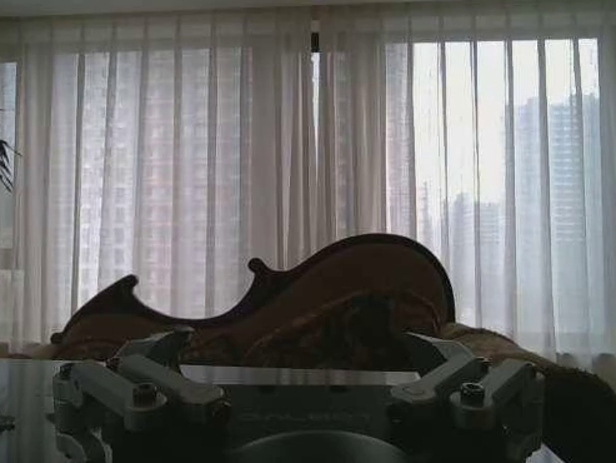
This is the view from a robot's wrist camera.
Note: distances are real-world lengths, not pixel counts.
- What distance separates point (245, 123) from point (394, 29)? Use a full sentence.
- Point (394, 29) lies at a distance from point (245, 123) of about 3.2 ft.
- Depth reading at point (394, 29)? Use a full sentence.
- The picture puts point (394, 29) at a depth of 9.0 ft.
- Estimate the camera's range to point (168, 208). Use a full sentence.
- Relative to the camera, point (168, 208) sits at a depth of 8.7 ft.
- What's the z-distance of point (245, 123) from the camera? Use a full sentence.
- Point (245, 123) sits 8.8 ft from the camera.
- What's the z-distance of point (499, 234) from the camera? Use a full sentence.
- The picture puts point (499, 234) at a depth of 8.7 ft.
